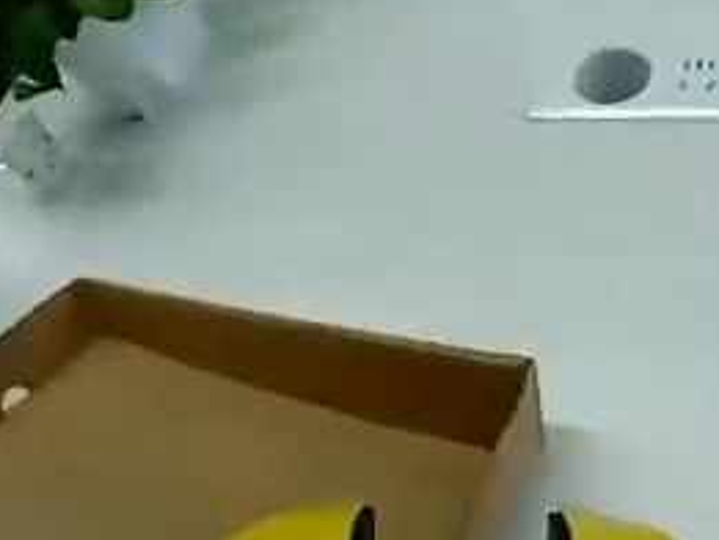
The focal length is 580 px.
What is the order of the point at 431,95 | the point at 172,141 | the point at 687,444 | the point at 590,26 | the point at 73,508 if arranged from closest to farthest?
the point at 687,444 < the point at 73,508 < the point at 590,26 < the point at 431,95 < the point at 172,141

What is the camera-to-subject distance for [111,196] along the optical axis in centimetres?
50.7

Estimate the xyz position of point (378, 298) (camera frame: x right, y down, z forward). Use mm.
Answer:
(9, 14, 272)

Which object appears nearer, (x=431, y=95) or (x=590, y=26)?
(x=590, y=26)

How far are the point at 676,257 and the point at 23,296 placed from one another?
56.5cm

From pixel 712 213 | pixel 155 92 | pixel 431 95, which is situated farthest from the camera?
pixel 155 92

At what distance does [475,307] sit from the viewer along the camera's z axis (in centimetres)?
24.2

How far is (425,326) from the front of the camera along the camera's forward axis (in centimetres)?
25.0

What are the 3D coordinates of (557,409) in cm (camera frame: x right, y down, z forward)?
(7.1, 5.2, 20.0)

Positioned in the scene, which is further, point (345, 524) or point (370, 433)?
point (370, 433)

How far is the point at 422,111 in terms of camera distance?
0.328 m

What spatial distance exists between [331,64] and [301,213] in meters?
0.142

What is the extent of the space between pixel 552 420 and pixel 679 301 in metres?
0.065

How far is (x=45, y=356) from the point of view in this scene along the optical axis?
31.4cm

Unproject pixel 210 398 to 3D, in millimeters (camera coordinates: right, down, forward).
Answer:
(-70, 59, 262)

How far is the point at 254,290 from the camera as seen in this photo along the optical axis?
324mm

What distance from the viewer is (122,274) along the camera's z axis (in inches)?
16.46

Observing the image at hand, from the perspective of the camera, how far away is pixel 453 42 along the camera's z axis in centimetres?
35.1

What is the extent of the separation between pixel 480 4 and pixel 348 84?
106 mm

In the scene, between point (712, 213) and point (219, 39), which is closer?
point (712, 213)

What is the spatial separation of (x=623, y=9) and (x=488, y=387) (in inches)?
9.58

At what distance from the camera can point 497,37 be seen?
1.086 ft

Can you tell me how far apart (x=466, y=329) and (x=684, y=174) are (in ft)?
0.375
